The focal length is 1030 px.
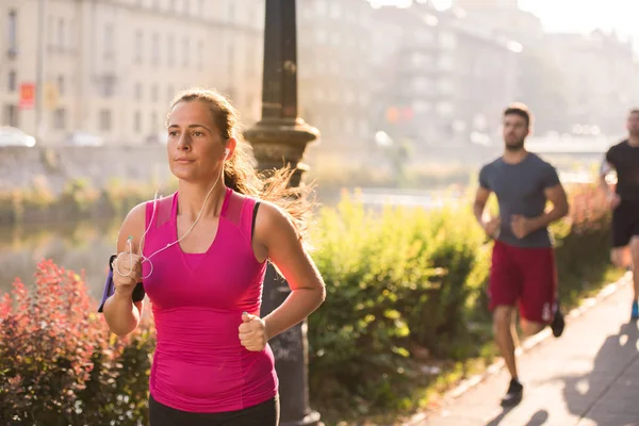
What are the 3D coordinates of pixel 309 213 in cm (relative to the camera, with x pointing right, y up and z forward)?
(-4, 0, 386)

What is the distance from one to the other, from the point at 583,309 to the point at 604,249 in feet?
15.6

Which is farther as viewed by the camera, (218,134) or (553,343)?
(553,343)

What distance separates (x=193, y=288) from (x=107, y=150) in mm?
55840

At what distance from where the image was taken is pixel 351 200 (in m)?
9.55

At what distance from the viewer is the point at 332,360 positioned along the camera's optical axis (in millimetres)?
7379

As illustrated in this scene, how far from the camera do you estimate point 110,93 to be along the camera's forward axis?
74.0 metres

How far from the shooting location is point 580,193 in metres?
15.2

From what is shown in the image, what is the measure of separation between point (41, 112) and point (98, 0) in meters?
13.8

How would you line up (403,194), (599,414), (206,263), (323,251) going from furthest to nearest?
(403,194) → (323,251) → (599,414) → (206,263)

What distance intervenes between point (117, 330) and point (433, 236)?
22.4 ft

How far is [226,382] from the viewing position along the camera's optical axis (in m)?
3.05

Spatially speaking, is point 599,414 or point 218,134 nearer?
point 218,134

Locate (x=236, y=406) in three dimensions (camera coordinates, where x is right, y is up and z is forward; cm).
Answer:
(-25, -58, 307)

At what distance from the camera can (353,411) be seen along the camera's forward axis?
7402 millimetres

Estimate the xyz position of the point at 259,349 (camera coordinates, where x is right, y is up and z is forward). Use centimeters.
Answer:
(-17, -40, 298)

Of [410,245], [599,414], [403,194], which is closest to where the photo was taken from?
[599,414]

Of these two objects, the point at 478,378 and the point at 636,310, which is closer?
the point at 478,378

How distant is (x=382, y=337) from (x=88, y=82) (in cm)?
6679

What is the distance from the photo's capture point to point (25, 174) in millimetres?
49875

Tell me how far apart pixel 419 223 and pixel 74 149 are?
47082mm

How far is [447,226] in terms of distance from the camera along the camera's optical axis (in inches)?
384

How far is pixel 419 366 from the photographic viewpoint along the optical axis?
347 inches
